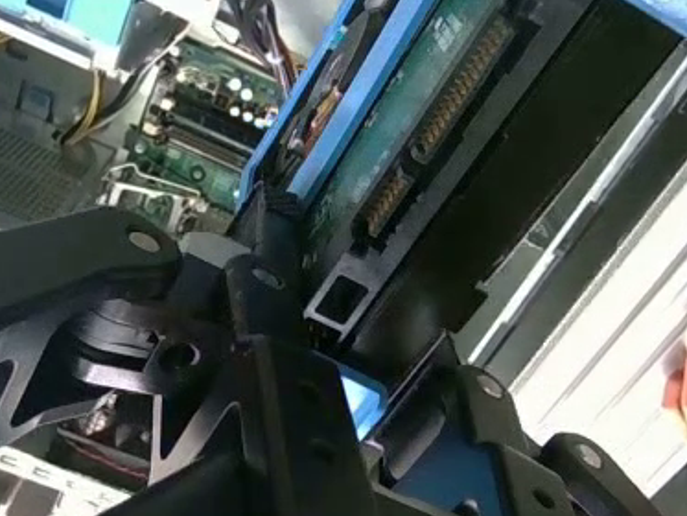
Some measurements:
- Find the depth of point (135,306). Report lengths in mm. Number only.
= 102
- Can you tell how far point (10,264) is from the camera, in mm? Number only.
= 87
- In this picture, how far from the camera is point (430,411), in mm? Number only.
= 124
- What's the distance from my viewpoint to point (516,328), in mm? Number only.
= 385
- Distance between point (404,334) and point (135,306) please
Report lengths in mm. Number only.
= 52
